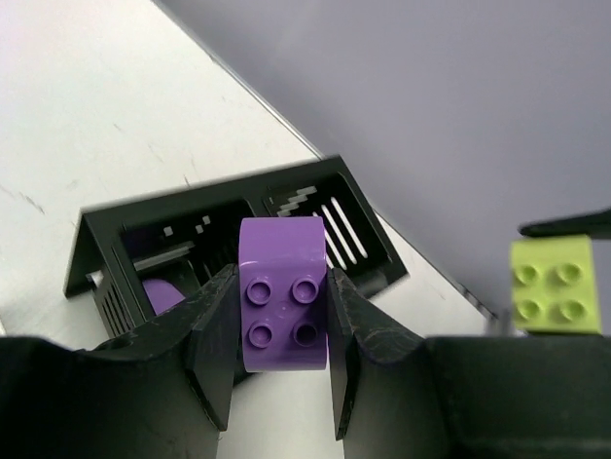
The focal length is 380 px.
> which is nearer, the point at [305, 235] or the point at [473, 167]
the point at [305, 235]
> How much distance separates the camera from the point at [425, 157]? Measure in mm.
about 490 mm
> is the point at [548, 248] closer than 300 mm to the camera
yes
